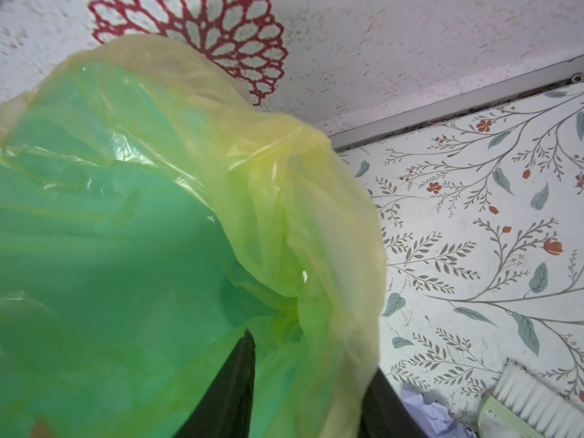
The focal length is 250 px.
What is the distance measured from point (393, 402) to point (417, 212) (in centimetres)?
27.5

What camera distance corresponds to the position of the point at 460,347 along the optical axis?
26.2 cm

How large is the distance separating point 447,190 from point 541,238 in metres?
0.101

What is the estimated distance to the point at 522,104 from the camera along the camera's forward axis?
281mm

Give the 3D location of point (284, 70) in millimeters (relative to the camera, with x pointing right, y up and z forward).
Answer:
(-8, 157, 273)

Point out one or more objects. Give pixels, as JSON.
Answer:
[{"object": "bin liner", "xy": [181, 171]}]

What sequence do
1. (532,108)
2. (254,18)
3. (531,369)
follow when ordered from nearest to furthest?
(254,18) → (531,369) → (532,108)

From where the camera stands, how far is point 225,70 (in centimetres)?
26.5

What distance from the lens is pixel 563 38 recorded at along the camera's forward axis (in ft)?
0.875

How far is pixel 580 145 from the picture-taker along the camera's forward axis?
254 millimetres

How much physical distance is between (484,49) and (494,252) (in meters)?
0.220

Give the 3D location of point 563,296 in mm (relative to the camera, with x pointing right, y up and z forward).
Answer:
(276, -74, 238)

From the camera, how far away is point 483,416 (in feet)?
0.805

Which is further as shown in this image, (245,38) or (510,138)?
(510,138)

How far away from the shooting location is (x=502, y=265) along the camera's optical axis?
260 mm

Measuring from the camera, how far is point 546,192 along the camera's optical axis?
25.7cm

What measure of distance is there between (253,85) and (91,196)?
19.5 centimetres

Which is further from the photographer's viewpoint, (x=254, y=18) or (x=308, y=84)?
(x=308, y=84)
